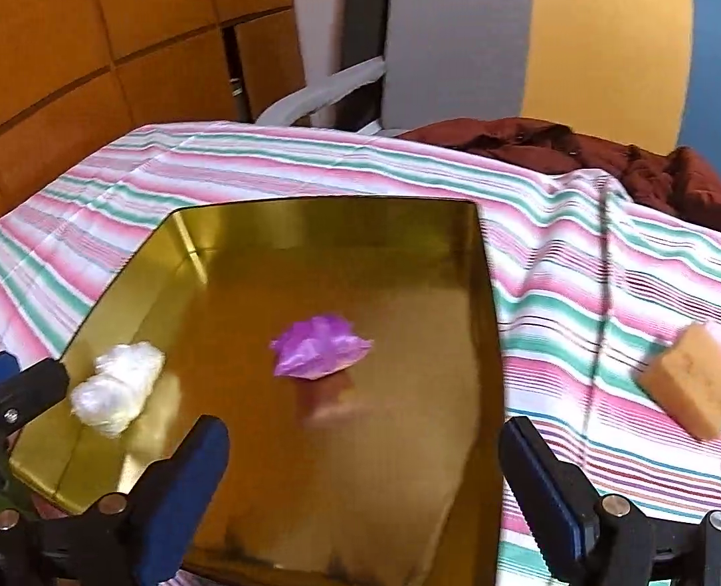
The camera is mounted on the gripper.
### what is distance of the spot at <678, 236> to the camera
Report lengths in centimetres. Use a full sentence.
From where the picture was taken, the spot at <678, 236> is about 33.2 cm away.

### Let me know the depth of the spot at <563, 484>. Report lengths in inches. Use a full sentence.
The spot at <563, 484> has a depth from the camera of 3.0 in.

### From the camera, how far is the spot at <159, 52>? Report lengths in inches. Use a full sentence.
The camera sees the spot at <159, 52> at a depth of 33.5 in.

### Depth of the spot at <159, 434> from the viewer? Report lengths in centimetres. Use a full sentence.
From where the picture was taken, the spot at <159, 434> is about 23.4 cm away.

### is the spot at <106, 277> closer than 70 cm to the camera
Yes.

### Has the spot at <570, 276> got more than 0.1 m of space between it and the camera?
Yes.

